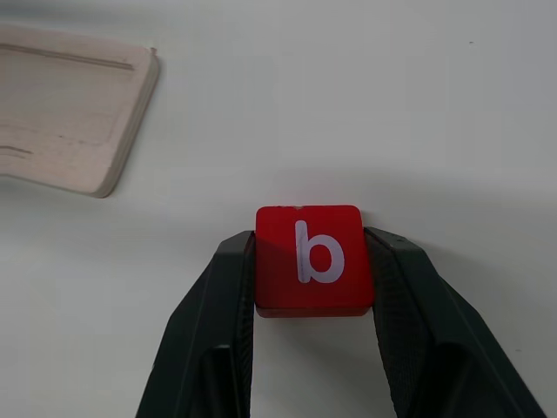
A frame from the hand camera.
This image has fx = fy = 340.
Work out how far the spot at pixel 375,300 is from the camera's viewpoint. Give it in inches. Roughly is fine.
3 inches

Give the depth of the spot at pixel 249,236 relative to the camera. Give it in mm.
92 millimetres

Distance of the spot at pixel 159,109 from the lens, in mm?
132 millimetres

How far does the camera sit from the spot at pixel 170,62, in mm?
137 millimetres

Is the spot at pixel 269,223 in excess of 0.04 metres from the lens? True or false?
True

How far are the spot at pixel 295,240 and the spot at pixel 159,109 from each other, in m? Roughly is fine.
0.08 metres

